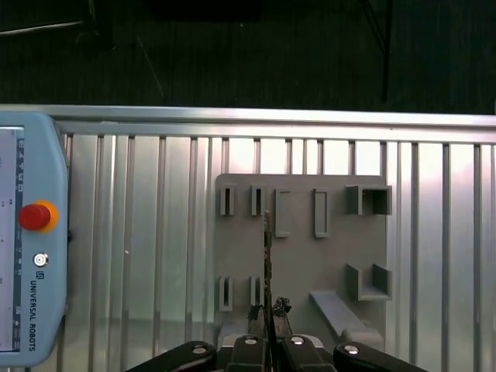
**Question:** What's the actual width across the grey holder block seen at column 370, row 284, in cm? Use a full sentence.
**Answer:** Width-wise, the grey holder block seen at column 370, row 284 comes in at 5.0 cm.

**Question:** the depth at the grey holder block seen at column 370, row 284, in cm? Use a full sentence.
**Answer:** In this image, the depth of the grey holder block seen at column 370, row 284 is roughly 36.6 cm.

